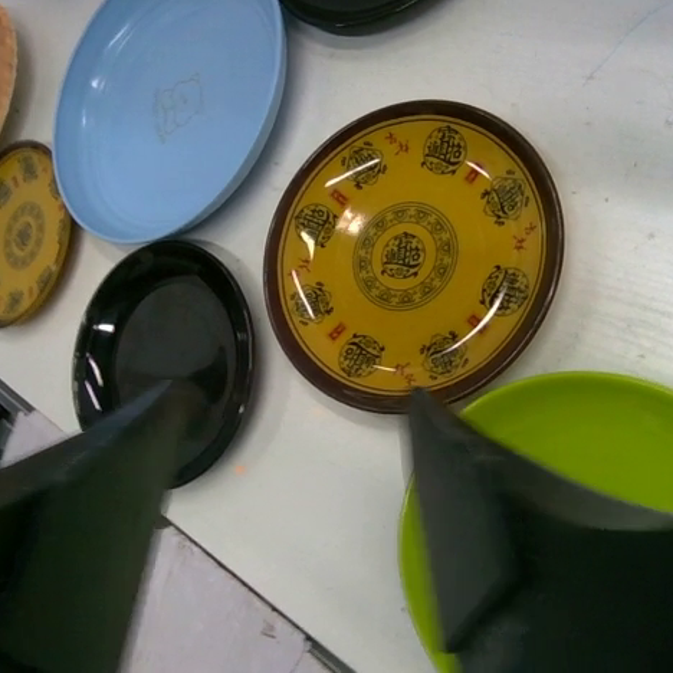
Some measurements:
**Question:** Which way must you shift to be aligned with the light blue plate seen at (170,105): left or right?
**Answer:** Left.

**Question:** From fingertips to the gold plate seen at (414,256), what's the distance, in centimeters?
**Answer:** 15.0 centimeters.

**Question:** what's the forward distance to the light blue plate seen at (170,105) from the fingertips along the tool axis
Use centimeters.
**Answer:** 28.0 centimeters.

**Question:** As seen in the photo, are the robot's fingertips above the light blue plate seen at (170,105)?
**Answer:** No.

